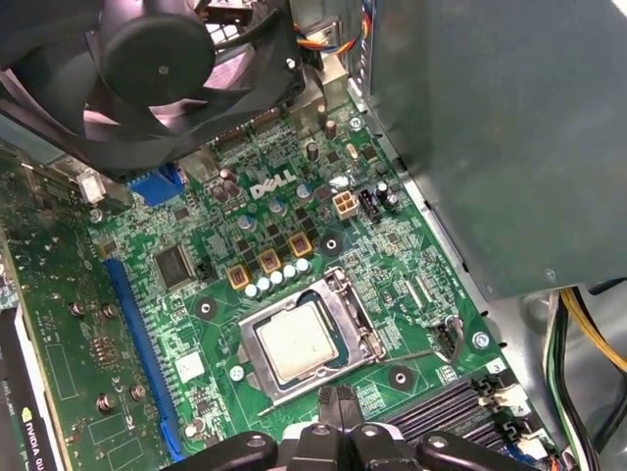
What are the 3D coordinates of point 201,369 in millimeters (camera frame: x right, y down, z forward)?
(-57, 66, 196)

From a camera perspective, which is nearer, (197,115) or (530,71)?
(530,71)

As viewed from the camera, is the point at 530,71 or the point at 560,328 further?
the point at 560,328

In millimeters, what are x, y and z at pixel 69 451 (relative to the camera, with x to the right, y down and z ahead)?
(-81, 70, 127)

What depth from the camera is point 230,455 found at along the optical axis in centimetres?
9.7

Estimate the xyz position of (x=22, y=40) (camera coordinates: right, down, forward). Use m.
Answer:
(-0.078, -0.053, 0.102)

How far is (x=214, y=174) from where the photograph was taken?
0.694 ft

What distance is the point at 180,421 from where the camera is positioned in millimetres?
191

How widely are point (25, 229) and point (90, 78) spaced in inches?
2.89

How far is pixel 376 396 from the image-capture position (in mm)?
185

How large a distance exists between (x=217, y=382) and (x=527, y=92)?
0.178 m

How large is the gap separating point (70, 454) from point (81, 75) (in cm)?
12.4

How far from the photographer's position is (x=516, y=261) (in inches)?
5.70

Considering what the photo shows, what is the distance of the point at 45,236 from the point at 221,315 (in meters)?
0.087

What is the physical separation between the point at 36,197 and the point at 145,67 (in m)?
0.095

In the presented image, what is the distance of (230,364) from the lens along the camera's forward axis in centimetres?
19.5

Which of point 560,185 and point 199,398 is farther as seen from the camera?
point 199,398

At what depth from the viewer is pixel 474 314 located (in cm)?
18.8

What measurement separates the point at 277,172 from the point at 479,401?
0.495 feet

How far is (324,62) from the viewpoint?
0.626 ft

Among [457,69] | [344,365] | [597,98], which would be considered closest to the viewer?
[597,98]

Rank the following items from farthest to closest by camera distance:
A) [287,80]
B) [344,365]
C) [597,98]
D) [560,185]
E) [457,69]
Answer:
1. [344,365]
2. [287,80]
3. [457,69]
4. [560,185]
5. [597,98]

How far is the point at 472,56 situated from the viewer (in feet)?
0.363
